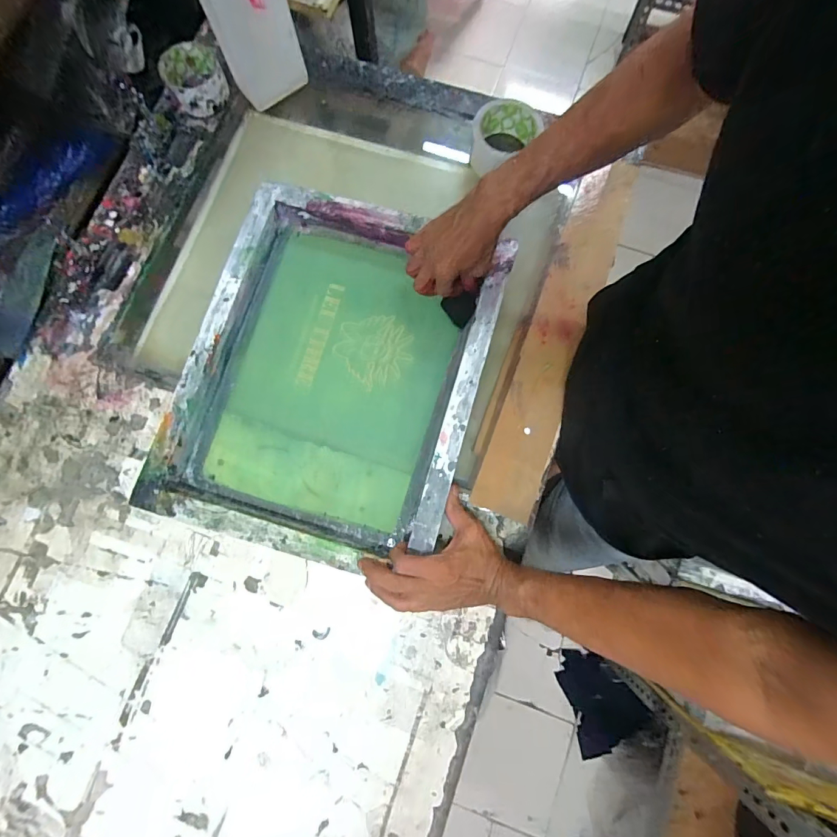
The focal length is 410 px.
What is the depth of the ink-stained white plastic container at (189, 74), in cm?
60.1
